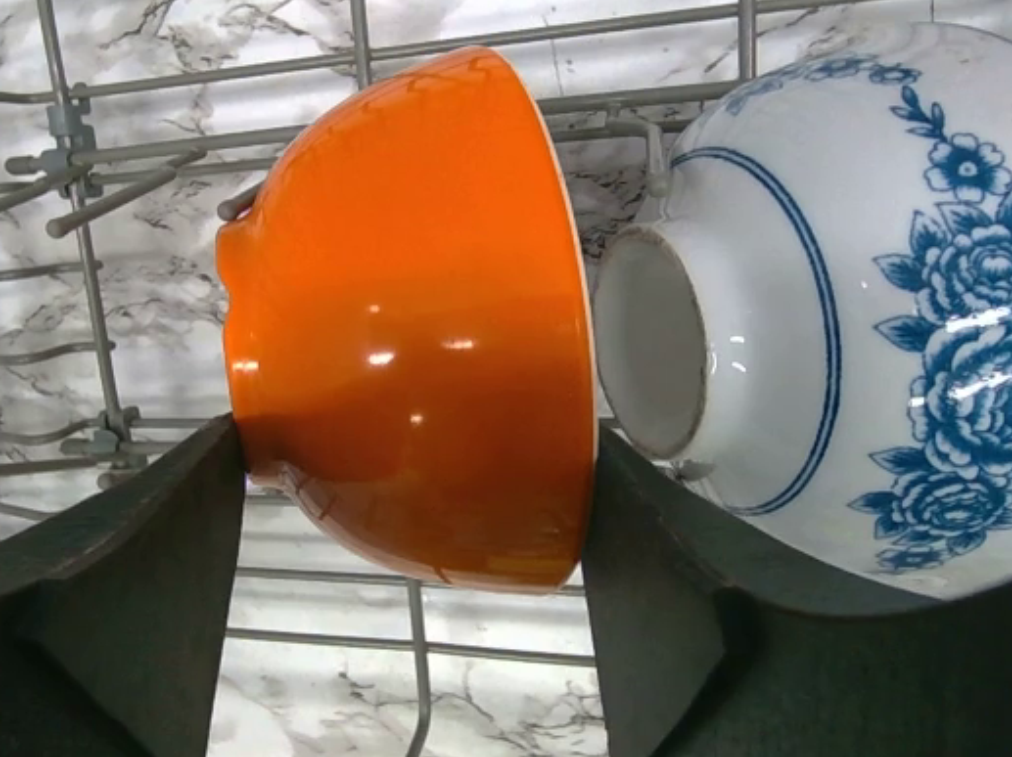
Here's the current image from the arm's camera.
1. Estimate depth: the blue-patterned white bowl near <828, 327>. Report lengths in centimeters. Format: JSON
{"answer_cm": 12.5}
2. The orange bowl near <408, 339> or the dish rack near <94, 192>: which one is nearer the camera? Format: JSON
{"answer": "orange bowl"}
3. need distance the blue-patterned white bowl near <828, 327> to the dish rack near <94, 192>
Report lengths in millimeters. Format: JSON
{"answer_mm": 239}
